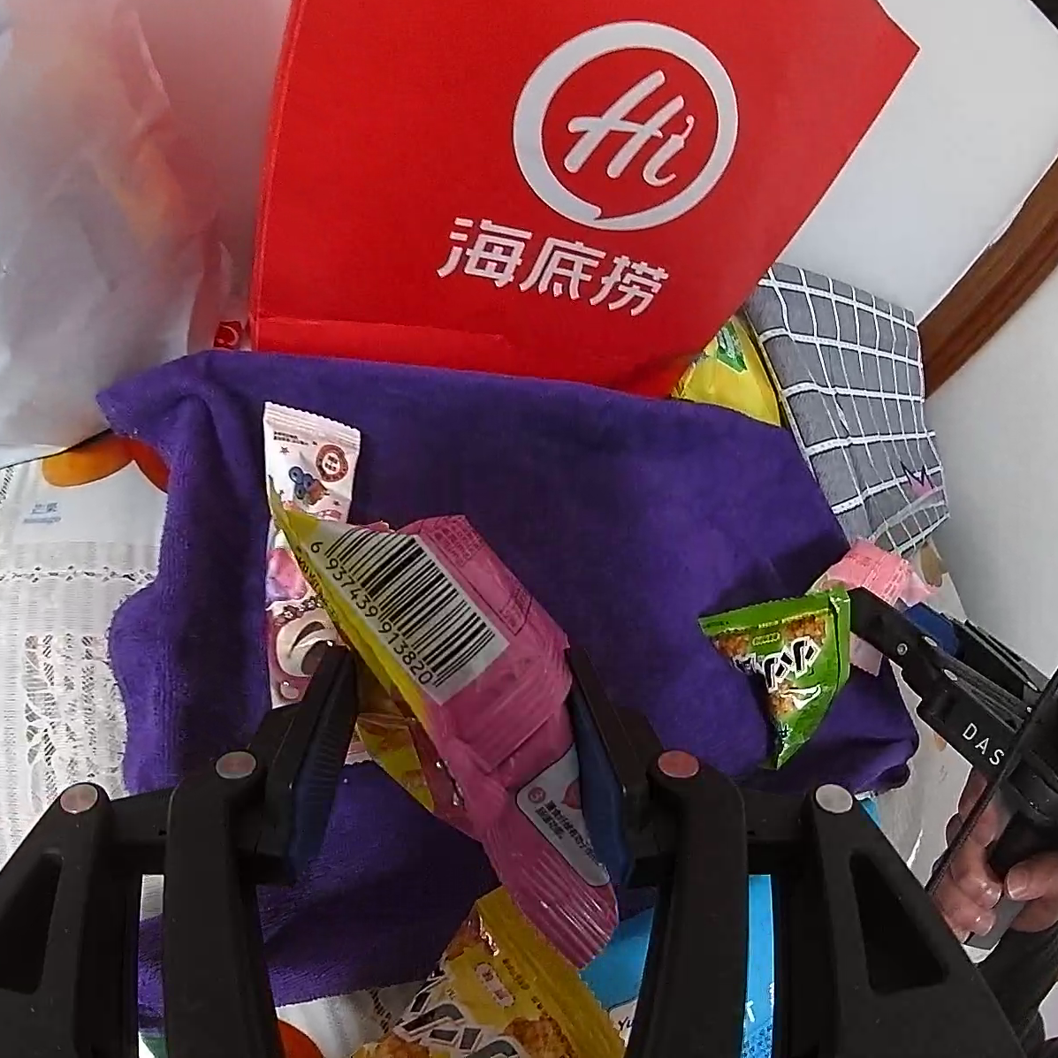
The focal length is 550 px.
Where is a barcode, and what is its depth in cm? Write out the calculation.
Position in the image: (392, 577)
Endpoints: (349, 528), (475, 677)
Size in pixels = sqrt((475 - 349)**2 + (677 - 528)**2) = 195 px
Real size ~ 3.7 cm
Depth = focal length * real size / size in pixels = 550 * 3.7 / 195 = 10.4 cm
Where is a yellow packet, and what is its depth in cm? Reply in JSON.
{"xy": [726, 373], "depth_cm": 28.6}
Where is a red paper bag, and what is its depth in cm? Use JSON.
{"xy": [554, 134], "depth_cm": 13.8}
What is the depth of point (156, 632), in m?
0.131
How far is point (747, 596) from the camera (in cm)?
24.9
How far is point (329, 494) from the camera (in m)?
0.185
